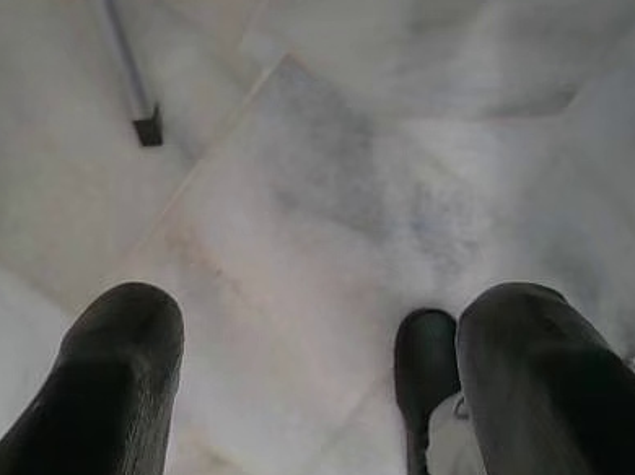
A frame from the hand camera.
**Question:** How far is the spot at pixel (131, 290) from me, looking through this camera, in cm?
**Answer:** 10 cm

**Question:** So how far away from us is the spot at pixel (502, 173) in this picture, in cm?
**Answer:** 63 cm

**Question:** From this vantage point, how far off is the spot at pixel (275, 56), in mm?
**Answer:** 622 mm

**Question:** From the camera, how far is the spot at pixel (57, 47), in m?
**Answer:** 0.61 m

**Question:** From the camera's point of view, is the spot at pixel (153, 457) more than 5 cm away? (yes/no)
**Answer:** yes

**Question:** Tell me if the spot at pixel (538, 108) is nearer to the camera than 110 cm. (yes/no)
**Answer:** yes

